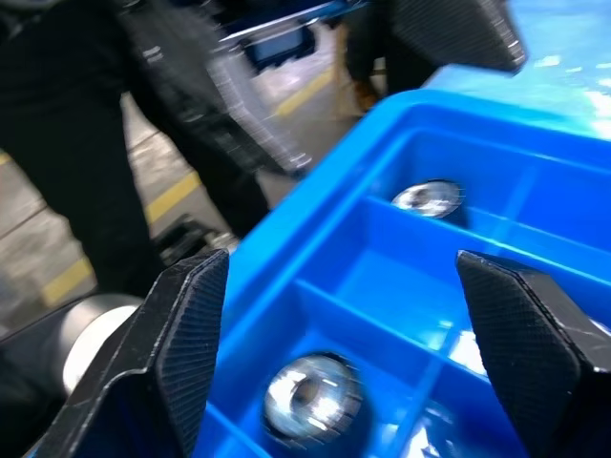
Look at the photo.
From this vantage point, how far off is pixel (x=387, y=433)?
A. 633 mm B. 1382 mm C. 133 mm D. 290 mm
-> C
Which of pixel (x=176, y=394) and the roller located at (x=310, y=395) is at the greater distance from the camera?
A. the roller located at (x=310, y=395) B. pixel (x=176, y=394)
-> A
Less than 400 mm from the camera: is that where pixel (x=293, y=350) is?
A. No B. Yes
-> B
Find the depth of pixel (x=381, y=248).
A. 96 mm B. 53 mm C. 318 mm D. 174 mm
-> D
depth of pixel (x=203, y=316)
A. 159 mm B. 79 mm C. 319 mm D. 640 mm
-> B
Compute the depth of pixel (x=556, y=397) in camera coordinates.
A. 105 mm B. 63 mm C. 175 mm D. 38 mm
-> B
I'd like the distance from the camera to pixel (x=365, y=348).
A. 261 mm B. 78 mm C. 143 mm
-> C
